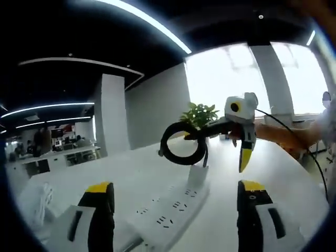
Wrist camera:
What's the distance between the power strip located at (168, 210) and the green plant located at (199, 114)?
It comes to 0.835 metres.

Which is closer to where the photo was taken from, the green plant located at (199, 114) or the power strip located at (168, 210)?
That would be the power strip.

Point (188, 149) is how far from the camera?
Roughly 0.751 metres from the viewpoint.

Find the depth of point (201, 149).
Its depth is about 0.220 metres.

